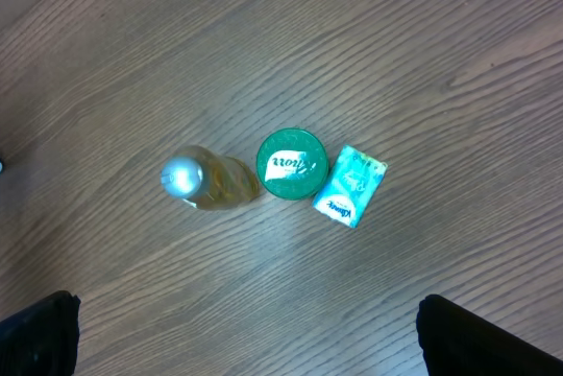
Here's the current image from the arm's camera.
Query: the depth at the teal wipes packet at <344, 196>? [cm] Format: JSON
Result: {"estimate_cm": 35}
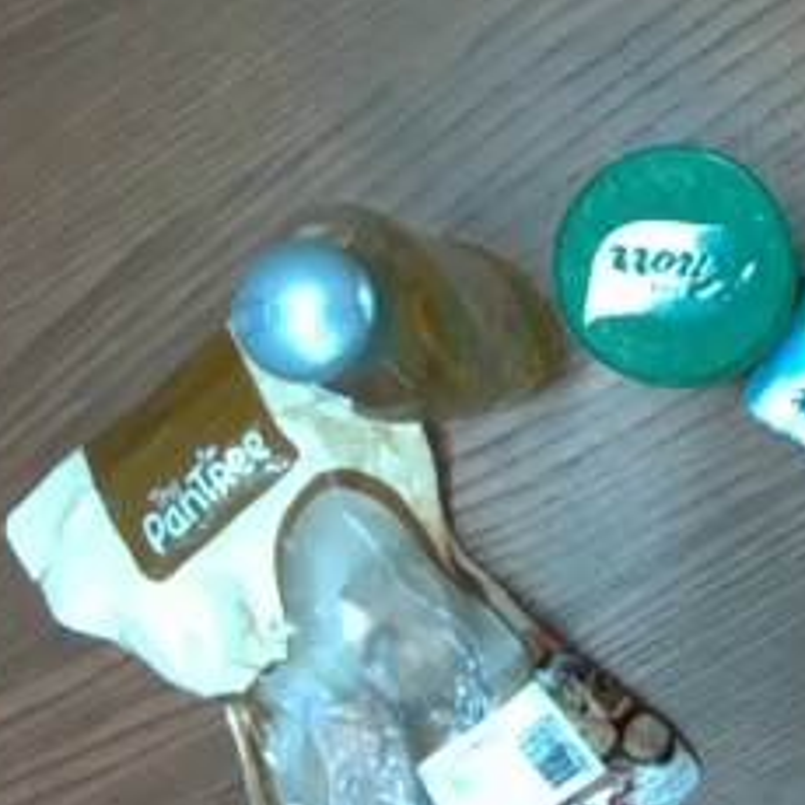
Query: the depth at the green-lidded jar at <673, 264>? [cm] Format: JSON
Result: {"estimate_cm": 30}
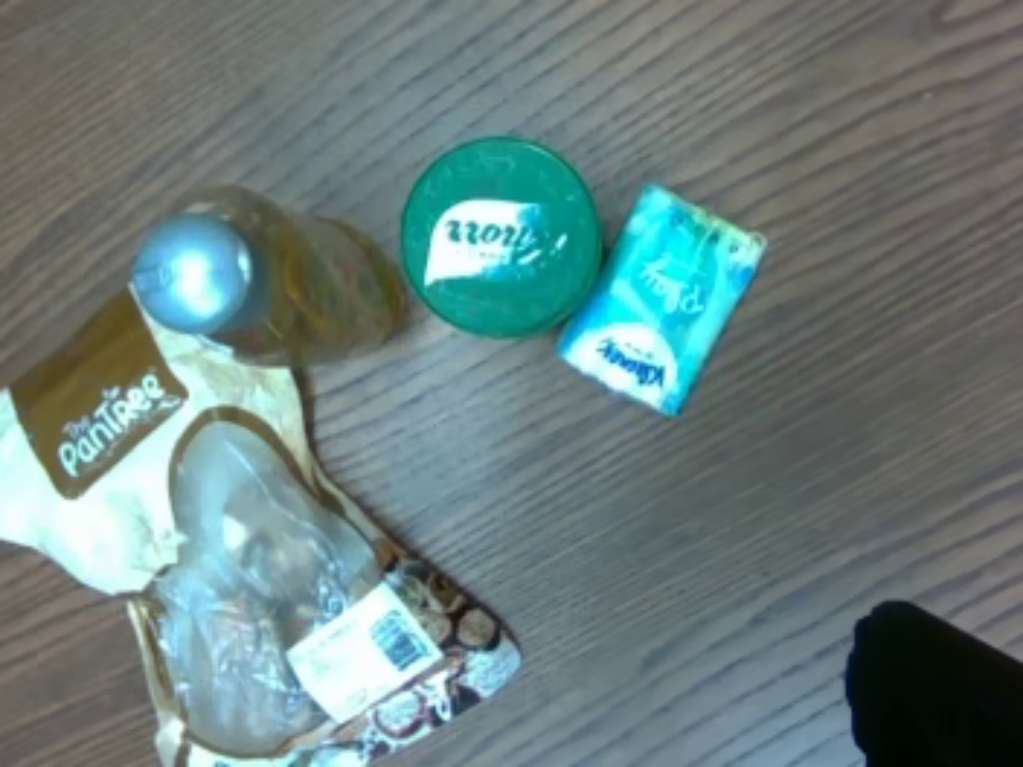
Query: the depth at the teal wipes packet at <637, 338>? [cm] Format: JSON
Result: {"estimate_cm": 35}
